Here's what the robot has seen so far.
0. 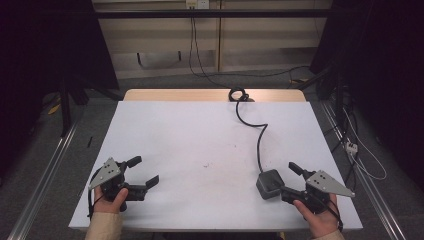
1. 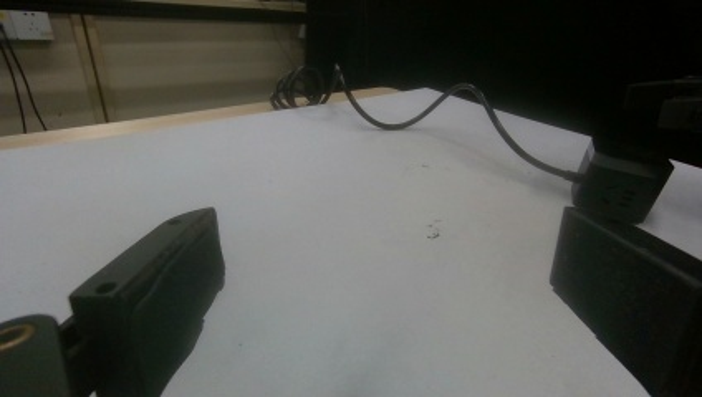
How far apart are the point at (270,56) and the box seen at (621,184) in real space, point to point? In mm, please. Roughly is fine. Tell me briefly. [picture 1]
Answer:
Roughly 1580 mm in a straight line.
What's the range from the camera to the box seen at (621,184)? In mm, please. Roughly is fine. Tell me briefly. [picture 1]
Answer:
The depth is 307 mm.
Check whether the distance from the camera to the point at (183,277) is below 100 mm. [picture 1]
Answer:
Yes
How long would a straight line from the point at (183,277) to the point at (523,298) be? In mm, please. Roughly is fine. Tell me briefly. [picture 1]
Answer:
Around 216 mm.
